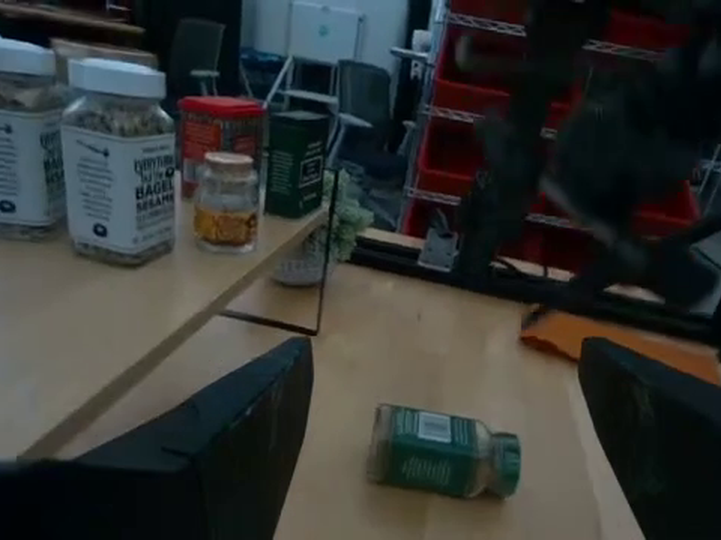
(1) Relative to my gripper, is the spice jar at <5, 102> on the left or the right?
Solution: To line up with the spice jar at <5, 102>, the gripper must shift left.
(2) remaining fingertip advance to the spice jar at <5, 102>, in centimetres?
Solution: Counting only the direction the gripper points, the spice jar at <5, 102> is ahead of the jaw tips by 17.3 cm.
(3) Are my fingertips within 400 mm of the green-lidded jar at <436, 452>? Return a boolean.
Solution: True
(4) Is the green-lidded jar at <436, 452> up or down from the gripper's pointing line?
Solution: In gripper coordinates, pointing straight at the green-lidded jar at <436, 452> requires the gripper to move down.
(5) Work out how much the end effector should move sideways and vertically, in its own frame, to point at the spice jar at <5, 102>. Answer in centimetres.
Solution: To line the gripper up with the spice jar at <5, 102> in its own frame, it should move 22.2 cm to the left and 5.4 cm up.
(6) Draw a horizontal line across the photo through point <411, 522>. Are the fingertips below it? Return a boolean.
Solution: False.
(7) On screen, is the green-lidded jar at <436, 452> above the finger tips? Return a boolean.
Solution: False.
